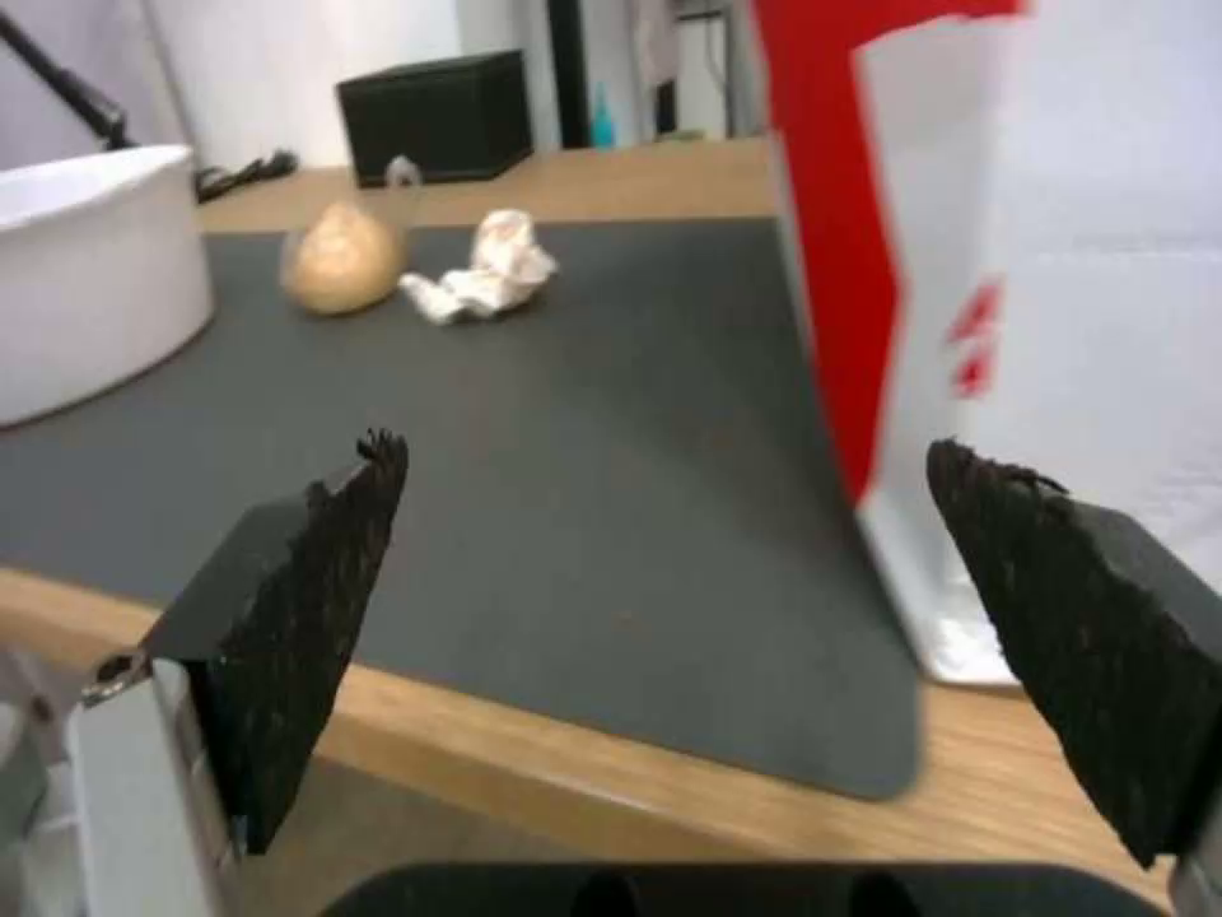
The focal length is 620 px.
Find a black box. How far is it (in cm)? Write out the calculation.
Location: (456, 116)
Edges: (347, 133), (527, 111)
Apparent size = sqrt((527 - 347)^2 + (133 - 111)^2) = 181 px
Actual size: about 22.1 cm
Distance = focal length * actual size / apparent size = 620 * 22.1 / 181 = 75.7 cm
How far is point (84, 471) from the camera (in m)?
0.325
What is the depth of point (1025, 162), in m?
0.133
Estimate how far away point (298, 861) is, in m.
1.025
